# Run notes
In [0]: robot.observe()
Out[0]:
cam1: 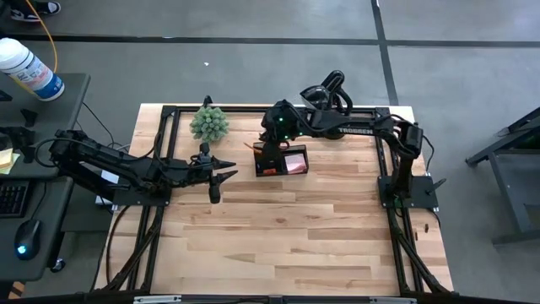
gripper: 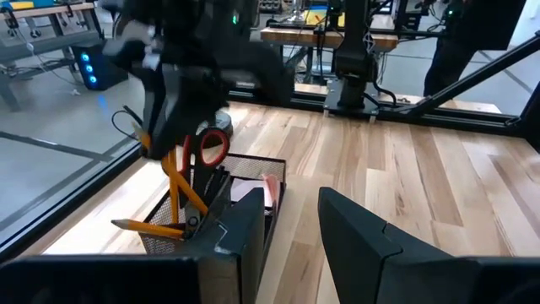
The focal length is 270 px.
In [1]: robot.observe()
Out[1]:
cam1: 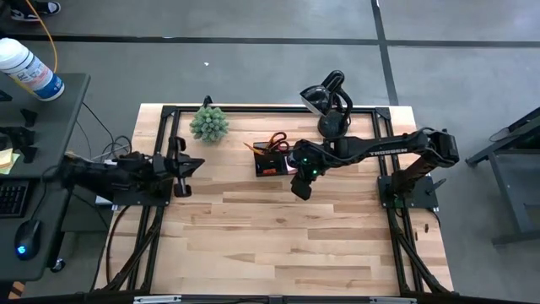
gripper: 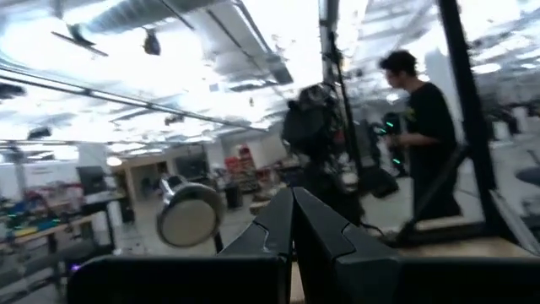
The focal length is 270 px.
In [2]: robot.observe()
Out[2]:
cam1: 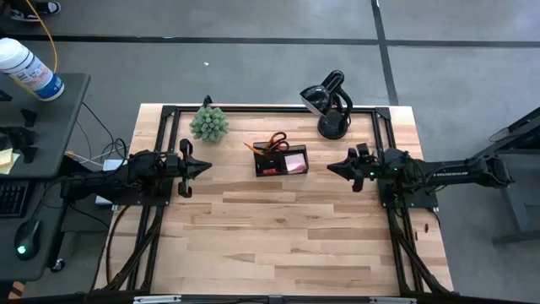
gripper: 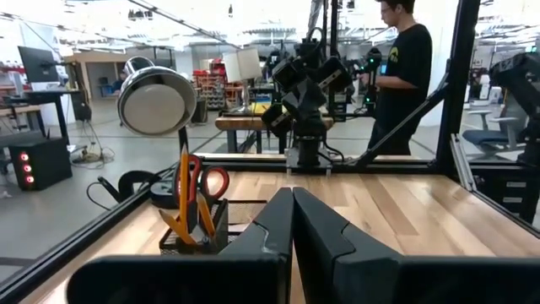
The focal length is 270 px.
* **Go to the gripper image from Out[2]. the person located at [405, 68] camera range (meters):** 1.5
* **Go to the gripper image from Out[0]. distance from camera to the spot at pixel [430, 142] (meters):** 0.6
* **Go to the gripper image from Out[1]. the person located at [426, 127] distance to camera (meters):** 1.7
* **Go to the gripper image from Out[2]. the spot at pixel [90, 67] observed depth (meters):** 4.6
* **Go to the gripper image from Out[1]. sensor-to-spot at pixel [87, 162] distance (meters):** 4.4
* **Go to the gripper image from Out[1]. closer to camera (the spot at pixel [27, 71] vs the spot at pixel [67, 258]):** spot at pixel [67, 258]
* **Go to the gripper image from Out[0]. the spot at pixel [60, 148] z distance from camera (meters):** 2.2
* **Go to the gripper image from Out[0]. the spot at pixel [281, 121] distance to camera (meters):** 0.6
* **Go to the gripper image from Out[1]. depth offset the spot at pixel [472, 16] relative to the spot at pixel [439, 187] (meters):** 2.7
